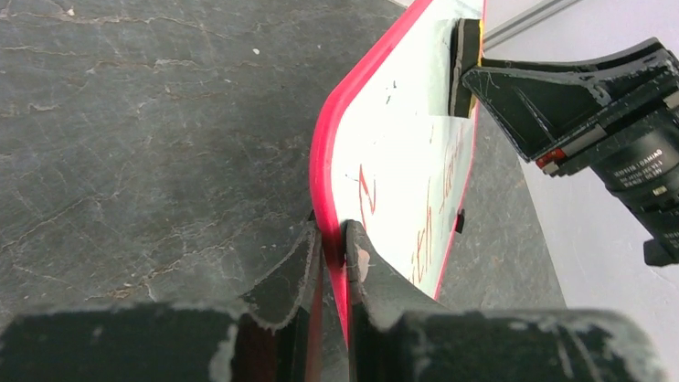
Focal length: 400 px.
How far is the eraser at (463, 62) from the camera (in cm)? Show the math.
Physical size ≈ 7.2 cm
Opposite edges: (462, 117), (465, 18)
Apparent size = √((465 - 462)² + (117 - 18)²) = 99 px
Depth = focal length · physical size / apparent size = 400 · 7.2 / 99 = 29.1 cm
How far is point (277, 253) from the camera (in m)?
0.340
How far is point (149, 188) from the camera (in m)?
0.281
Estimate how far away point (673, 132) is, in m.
0.247
